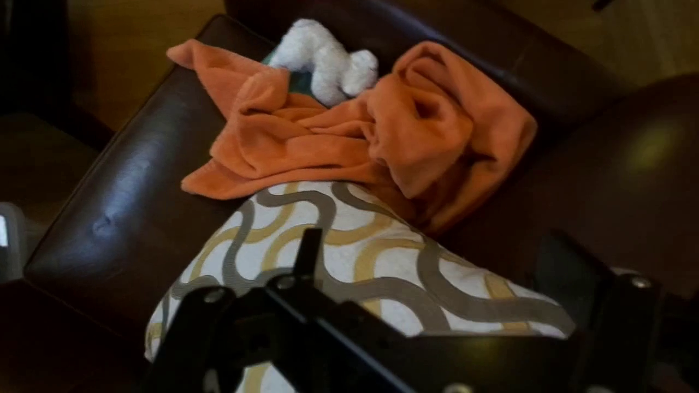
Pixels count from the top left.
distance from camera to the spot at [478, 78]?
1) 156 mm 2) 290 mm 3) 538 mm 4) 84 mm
3
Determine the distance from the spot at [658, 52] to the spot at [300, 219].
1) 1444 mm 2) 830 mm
1
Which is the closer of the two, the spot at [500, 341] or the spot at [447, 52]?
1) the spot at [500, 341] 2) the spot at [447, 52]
1
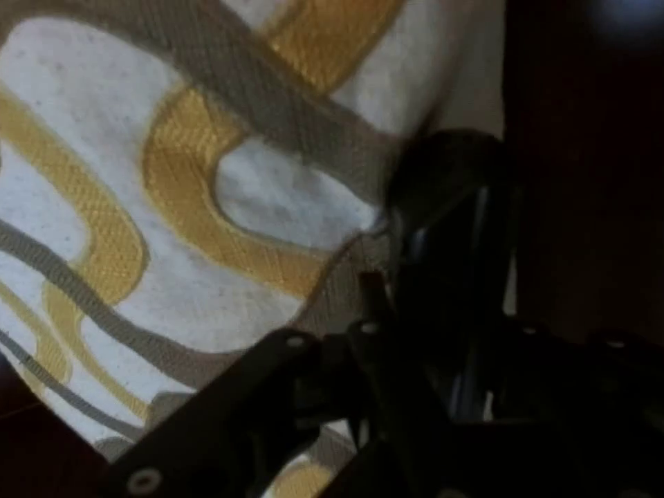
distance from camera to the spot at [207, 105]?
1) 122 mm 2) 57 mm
1
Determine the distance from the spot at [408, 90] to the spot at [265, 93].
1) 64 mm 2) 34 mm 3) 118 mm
2
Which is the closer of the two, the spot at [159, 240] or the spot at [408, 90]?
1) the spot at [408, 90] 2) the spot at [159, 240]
1
